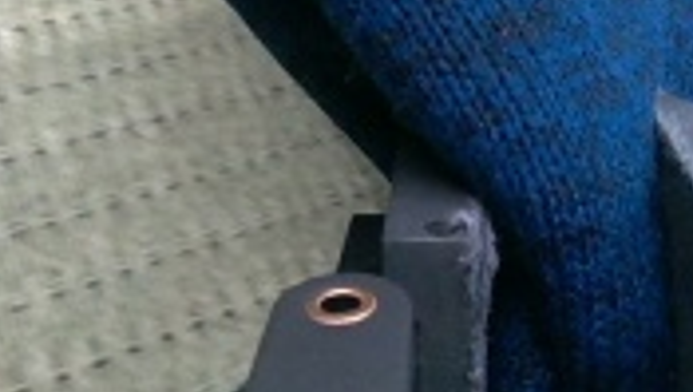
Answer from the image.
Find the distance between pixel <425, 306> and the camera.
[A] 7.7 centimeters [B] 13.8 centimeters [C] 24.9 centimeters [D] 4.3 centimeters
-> A
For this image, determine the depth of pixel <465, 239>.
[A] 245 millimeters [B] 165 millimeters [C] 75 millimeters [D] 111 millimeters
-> C
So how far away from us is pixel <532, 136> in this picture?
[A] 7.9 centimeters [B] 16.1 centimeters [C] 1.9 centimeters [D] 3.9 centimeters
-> A
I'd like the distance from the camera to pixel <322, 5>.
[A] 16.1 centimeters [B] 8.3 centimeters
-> B
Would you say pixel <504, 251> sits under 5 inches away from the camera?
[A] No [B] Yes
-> B
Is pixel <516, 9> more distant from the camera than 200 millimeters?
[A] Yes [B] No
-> B
